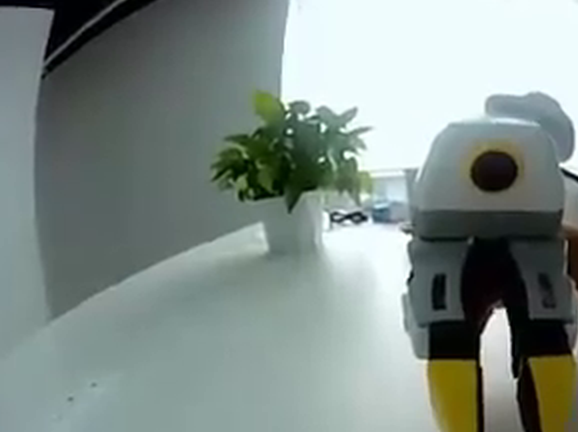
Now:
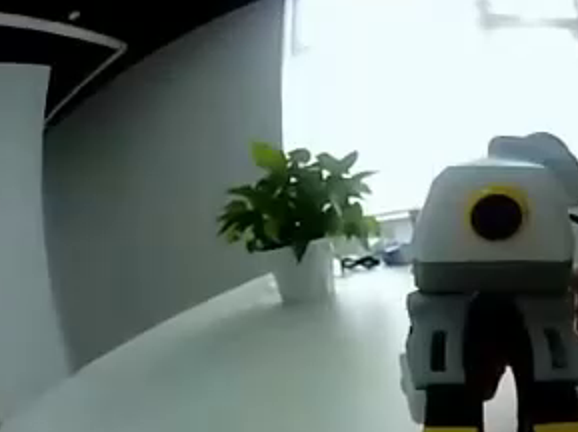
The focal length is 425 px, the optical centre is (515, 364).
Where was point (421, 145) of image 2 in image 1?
[419, 106]
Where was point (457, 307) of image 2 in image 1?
[455, 252]
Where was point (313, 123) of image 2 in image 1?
[313, 77]
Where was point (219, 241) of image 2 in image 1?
[211, 188]
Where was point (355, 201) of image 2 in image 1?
[350, 155]
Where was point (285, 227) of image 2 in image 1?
[278, 177]
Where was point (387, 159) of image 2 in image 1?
[382, 118]
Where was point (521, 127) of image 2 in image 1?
[519, 90]
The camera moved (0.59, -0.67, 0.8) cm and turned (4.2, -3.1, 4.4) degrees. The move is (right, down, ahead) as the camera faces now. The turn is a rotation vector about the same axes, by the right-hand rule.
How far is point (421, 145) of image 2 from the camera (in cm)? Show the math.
Same point in image 1: (419, 106)
Lens distortion: too large to triangulate
Estimated depth ≈ 197.5 cm
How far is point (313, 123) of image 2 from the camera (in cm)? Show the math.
Same point in image 1: (313, 77)
Lens distortion: too large to triangulate
Estimated depth ≈ 187.5 cm
